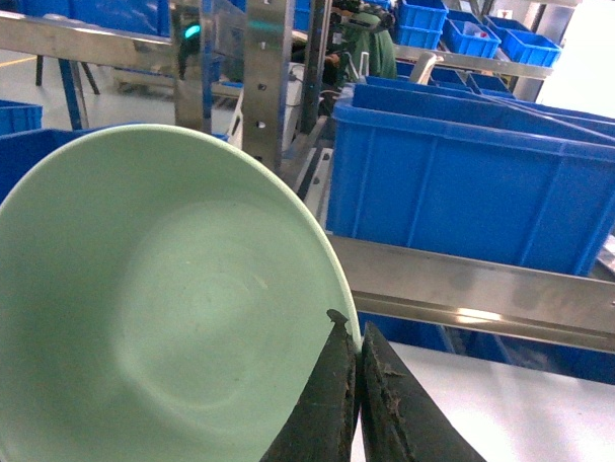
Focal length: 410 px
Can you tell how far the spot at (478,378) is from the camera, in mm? 565 millimeters
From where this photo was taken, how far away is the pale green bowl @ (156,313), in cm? 15.5 centimeters
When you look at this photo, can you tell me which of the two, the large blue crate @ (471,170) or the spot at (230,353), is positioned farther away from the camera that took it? the large blue crate @ (471,170)
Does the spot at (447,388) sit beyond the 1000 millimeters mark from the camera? no
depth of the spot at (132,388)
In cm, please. 15.2 centimeters
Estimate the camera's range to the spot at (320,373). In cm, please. 7.8 centimeters
